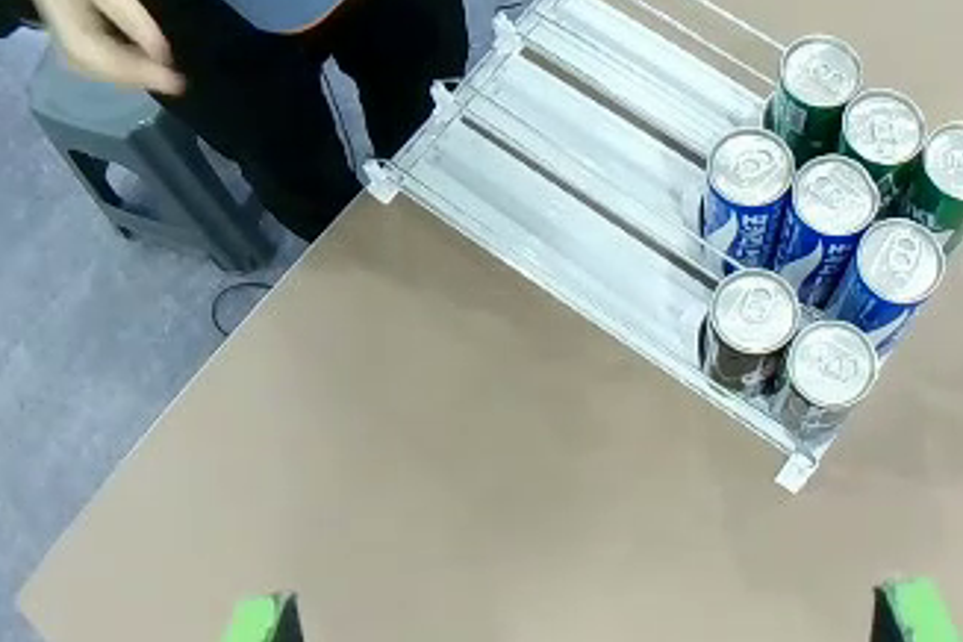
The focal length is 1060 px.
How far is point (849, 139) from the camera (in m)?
0.62
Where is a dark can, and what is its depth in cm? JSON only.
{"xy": [752, 322], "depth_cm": 60.1}
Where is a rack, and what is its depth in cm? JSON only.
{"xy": [563, 154], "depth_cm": 77.4}
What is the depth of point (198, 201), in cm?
150.7
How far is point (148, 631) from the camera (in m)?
0.68
